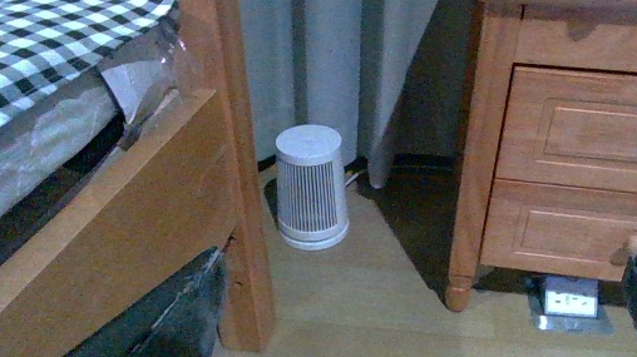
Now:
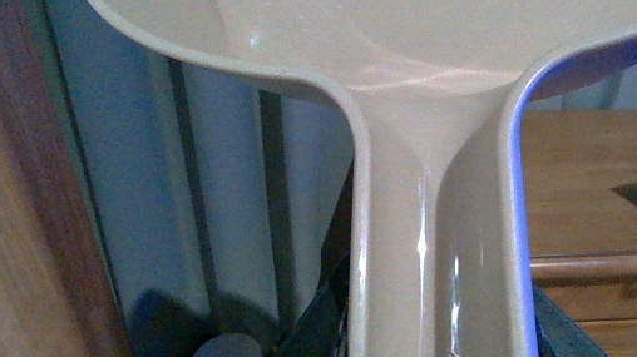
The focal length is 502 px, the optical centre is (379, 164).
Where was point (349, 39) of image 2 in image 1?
out of view
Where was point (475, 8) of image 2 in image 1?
out of view
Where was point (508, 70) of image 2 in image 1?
out of view
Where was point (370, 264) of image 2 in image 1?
moved
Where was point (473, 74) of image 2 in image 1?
out of view
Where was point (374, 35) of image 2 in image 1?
out of view
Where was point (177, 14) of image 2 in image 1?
out of view
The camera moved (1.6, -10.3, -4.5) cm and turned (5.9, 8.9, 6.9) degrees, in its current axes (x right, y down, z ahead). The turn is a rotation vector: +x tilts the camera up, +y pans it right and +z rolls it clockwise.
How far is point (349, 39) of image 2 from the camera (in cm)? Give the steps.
In image 1: out of view, so can't triangulate
Depth by eye ≈ 18.2 cm
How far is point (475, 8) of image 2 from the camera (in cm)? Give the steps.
In image 1: out of view, so can't triangulate
Depth by eye ≈ 17.4 cm
